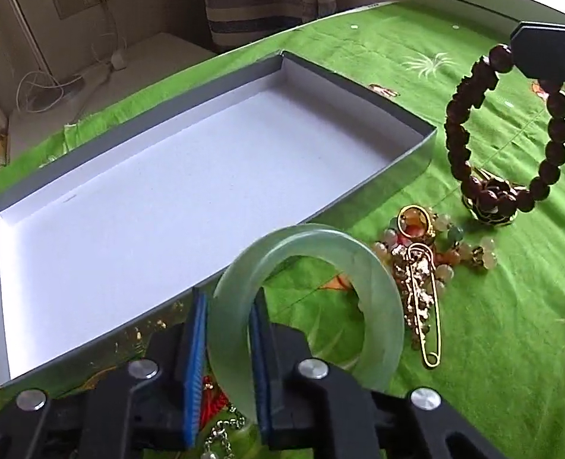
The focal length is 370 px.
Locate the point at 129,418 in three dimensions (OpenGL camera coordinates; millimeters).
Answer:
(-29, -39, -62)

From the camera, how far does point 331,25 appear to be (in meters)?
0.422

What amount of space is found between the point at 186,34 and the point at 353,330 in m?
1.063

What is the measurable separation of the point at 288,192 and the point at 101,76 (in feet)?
2.527

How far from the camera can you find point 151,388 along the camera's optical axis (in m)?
0.073

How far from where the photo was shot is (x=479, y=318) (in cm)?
16.6

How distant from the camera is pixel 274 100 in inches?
11.99

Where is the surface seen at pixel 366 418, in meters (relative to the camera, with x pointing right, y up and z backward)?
(0.018, -0.038, -0.066)

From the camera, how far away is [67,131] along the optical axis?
319 millimetres

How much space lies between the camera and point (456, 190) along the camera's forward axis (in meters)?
0.221

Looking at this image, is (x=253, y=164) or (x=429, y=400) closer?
(x=429, y=400)

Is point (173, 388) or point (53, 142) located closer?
point (173, 388)

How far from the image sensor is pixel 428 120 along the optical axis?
0.272 m

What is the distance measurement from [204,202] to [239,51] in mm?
244

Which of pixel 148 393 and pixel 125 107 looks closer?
pixel 148 393

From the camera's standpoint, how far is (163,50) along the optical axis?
81.1cm
